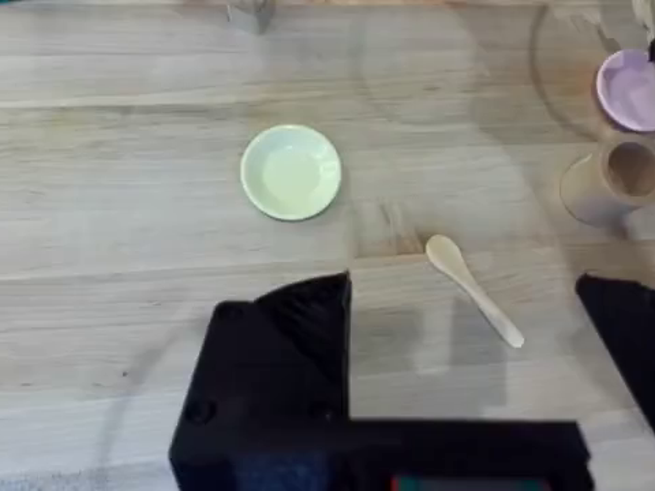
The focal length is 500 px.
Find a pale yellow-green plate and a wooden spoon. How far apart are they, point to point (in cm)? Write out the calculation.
Pale yellow-green plate: at (289, 172), depth ≈ 40.4 cm
Wooden spoon: at (472, 288), depth ≈ 40.1 cm
Gap across the image ≈ 17.5 cm
Depth gap = 40.4 - 40.1 = 0.3 cm
Straight-line distance = √(gap across the image² + depth gap²) = √(17.5² + 0.3²) = 17.5 cm
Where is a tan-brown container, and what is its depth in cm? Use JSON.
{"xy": [617, 180], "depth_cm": 40.8}
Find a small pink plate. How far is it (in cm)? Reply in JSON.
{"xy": [632, 90], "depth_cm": 44.9}
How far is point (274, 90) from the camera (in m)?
0.421
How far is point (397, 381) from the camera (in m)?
0.385
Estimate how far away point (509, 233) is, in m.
0.418
